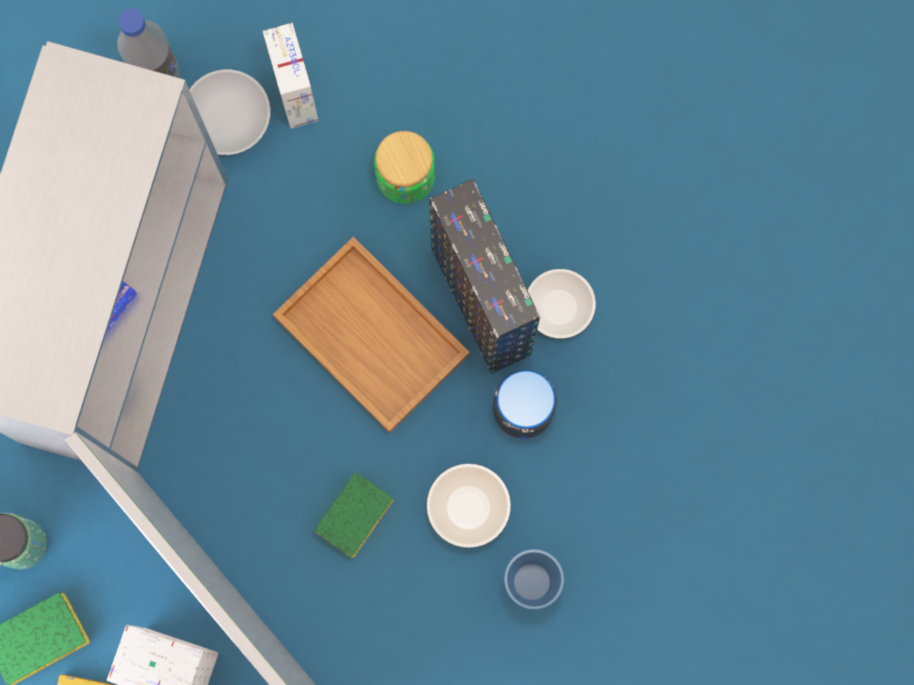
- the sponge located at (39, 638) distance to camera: 2.7 m
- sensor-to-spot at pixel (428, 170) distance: 2.7 m
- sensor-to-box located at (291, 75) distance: 2.7 m
